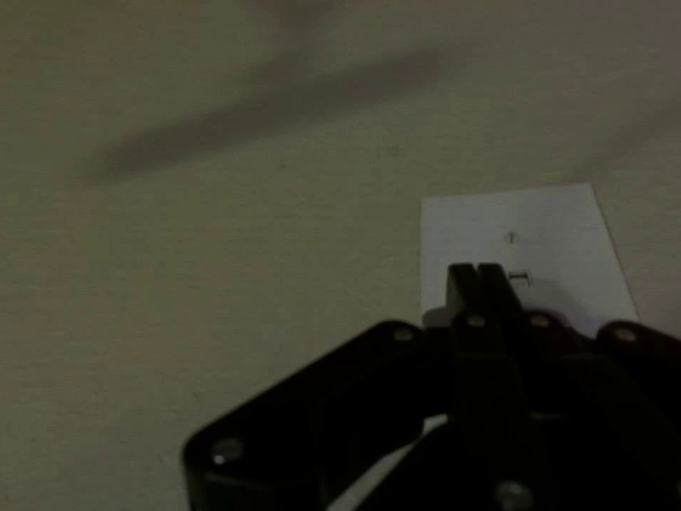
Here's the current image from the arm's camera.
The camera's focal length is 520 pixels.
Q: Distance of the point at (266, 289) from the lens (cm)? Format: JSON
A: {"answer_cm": 24.9}
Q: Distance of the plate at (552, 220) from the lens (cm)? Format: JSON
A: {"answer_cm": 23.1}
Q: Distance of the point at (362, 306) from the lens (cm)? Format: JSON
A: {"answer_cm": 22.8}
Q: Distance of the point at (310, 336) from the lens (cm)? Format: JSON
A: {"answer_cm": 22.5}
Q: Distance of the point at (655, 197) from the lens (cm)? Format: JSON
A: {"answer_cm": 22.5}
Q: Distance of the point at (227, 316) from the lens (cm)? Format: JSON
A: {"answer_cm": 24.4}
